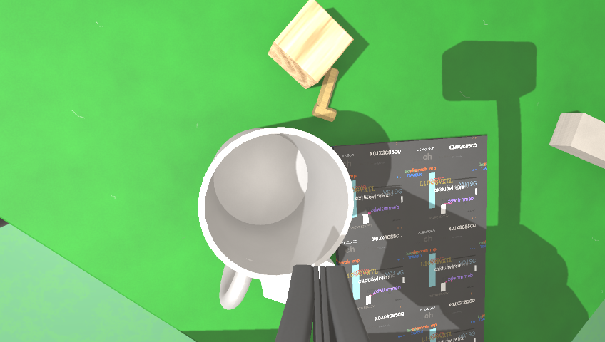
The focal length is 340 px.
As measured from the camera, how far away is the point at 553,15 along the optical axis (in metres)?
0.301

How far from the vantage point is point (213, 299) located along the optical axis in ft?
0.875

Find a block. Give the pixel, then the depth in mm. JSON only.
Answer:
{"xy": [581, 137], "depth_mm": 298}

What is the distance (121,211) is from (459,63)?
295mm

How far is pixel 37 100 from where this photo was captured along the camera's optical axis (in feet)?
0.738

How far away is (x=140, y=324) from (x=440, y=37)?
1.121 m

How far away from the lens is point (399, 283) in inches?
11.42

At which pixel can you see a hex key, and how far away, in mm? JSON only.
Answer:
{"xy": [325, 96], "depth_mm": 257}

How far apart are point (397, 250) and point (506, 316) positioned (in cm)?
15.0

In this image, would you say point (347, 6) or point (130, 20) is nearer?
point (130, 20)

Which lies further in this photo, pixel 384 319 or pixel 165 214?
pixel 384 319

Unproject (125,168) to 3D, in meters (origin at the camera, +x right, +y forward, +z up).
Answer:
(-0.127, 0.242, 0.002)

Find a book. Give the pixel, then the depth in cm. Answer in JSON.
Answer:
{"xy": [418, 238], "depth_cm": 28.9}

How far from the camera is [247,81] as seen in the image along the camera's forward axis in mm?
252

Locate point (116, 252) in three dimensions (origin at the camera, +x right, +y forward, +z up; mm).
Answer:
(-137, 247, -60)

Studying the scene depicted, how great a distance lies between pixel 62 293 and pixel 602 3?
1.274 metres

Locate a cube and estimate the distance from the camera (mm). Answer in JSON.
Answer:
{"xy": [309, 44], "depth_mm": 220}

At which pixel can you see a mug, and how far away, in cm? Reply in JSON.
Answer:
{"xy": [273, 206], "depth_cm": 26.4}

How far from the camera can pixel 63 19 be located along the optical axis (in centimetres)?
22.3

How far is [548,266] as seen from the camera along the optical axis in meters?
0.334

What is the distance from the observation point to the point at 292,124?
0.263 metres

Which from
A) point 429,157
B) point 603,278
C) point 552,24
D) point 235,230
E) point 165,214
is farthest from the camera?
point 603,278
